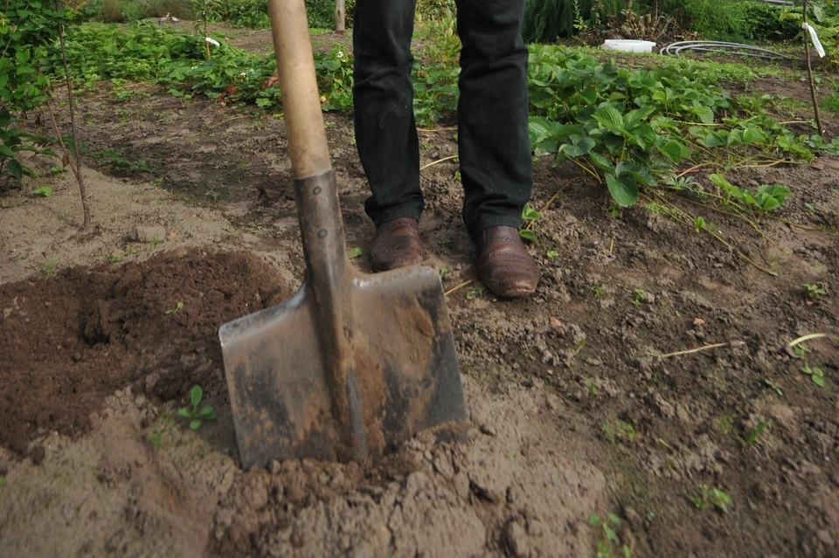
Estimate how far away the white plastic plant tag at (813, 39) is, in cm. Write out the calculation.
Edge pixels: (804, 22), (824, 56)
Real size ≈ 19.9 cm
Size in the image = √((824 - 804)² + (56 - 22)²) = 39 px
Focal length ≈ 620 px
Distance from the camera = focal length · real size / size in the image = 620 · 19.9 / 39 = 316.4 cm
